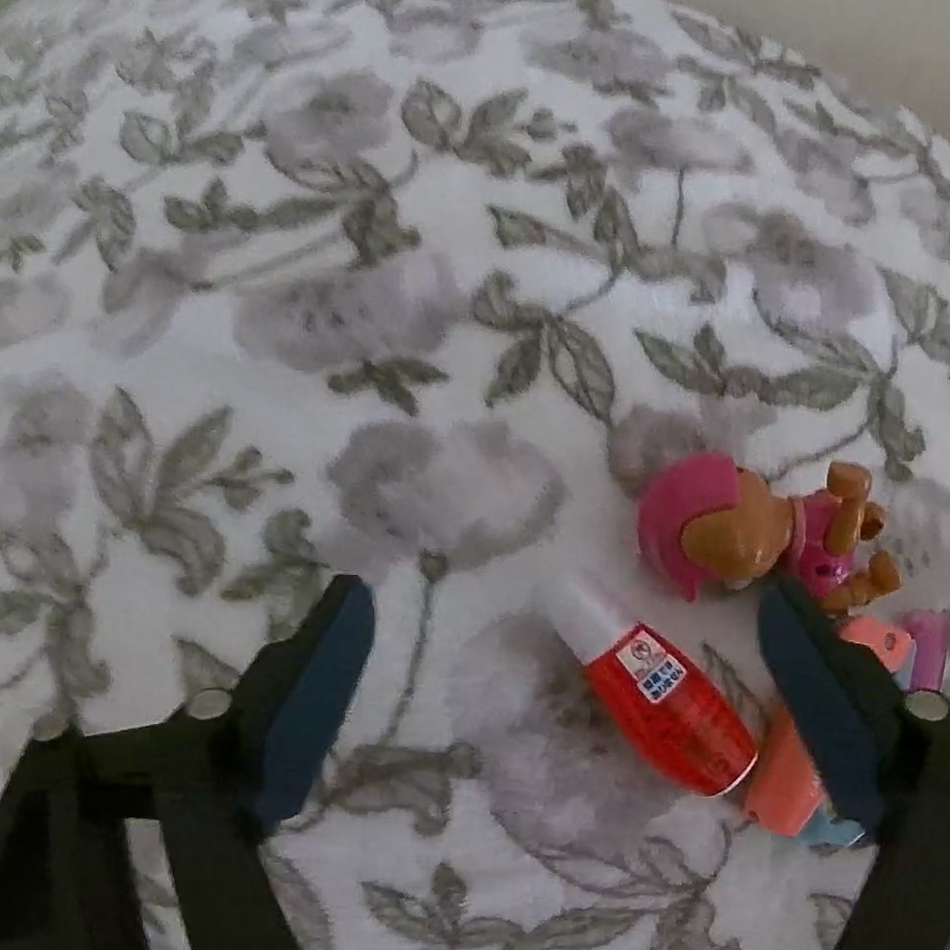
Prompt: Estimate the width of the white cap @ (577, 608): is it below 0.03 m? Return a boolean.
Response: True

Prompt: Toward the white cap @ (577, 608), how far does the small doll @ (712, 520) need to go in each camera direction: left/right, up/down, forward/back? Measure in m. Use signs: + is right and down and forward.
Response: [-0.033, 0.025, 0.011]

